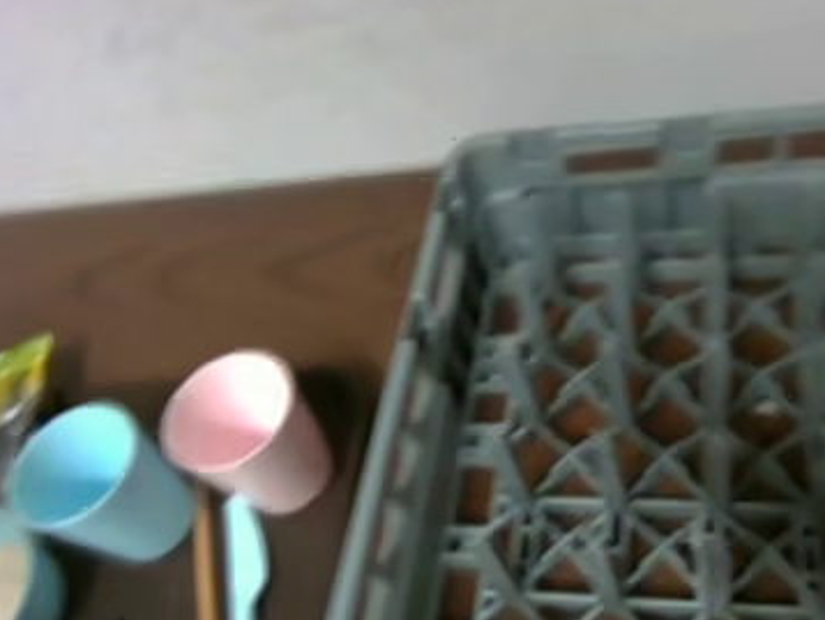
(1) How wide do my fingers need to spread to hold the light-blue cup @ x=127, y=519?
Solution: about 0.069 meters
(2) Please report the distance between the lens and the light-blue cup @ x=127, y=519.
Solution: about 0.424 meters
(3) Looking at this picture, how long is the light-blue cup @ x=127, y=519?
Solution: about 0.101 meters
